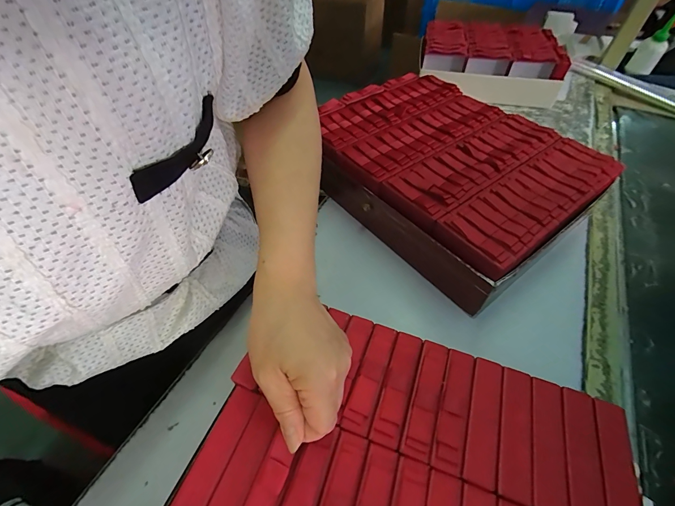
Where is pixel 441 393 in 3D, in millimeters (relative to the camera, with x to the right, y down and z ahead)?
(81, 109, 251)

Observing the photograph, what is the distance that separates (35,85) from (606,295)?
1.857 feet

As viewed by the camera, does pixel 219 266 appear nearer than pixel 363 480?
No

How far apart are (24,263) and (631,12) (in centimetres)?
141.1

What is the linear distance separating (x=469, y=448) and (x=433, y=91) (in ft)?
1.802

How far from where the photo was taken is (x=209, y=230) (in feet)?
0.830

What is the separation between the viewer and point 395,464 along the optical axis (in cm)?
22.3

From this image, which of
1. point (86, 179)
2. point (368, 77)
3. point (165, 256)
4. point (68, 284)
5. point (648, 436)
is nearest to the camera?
point (86, 179)

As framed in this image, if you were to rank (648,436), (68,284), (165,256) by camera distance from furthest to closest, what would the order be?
1. (648,436)
2. (165,256)
3. (68,284)

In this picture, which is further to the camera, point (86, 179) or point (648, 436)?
point (648, 436)

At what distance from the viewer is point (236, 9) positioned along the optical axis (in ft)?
0.581

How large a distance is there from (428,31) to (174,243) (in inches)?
32.74

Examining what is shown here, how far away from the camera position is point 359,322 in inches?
11.58

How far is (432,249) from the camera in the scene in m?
0.393

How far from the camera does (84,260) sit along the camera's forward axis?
0.553 feet

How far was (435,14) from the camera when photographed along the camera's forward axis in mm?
1545

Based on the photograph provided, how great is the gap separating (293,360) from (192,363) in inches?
8.41

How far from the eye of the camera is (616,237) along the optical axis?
49.3 cm

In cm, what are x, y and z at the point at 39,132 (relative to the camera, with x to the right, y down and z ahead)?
(-12.1, -4.9, 13.2)

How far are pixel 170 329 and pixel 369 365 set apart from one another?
0.601 feet

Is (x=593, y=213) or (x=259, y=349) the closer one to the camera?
(x=259, y=349)

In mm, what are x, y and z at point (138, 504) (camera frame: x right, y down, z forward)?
(-174, 220, 283)

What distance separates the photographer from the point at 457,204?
38.7cm
